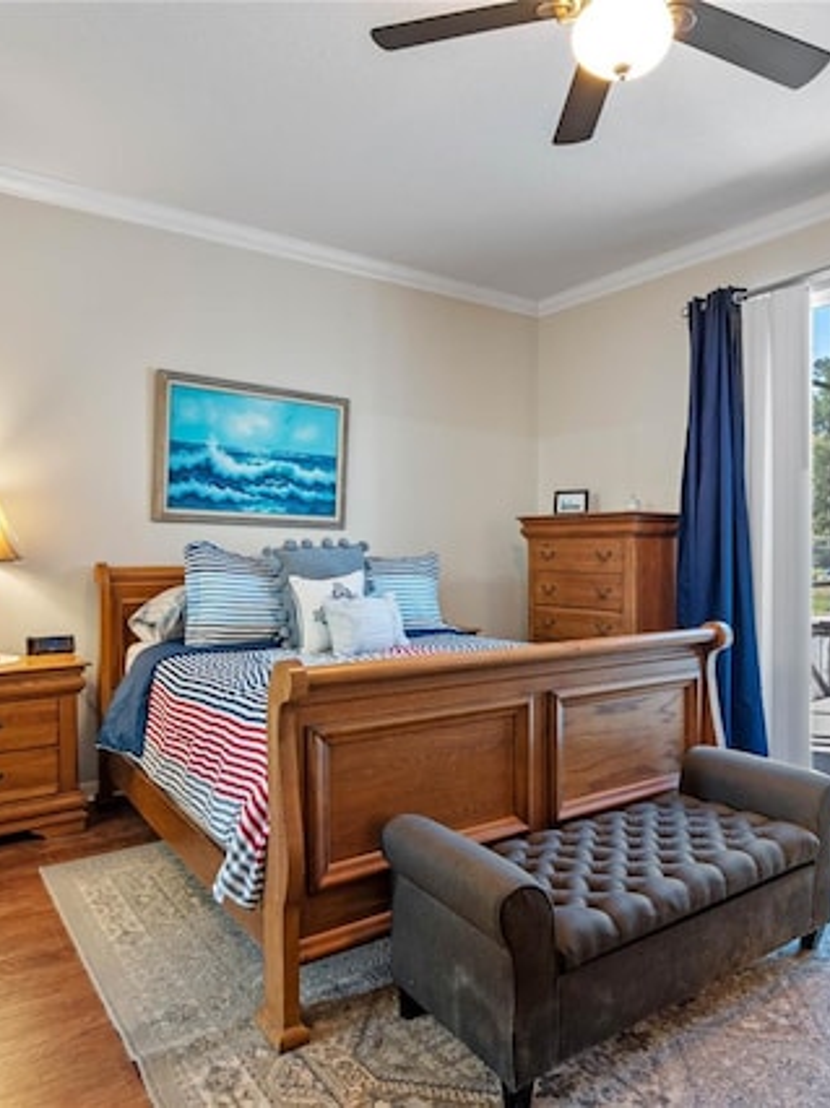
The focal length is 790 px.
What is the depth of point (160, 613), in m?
3.373
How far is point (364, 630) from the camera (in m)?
3.133
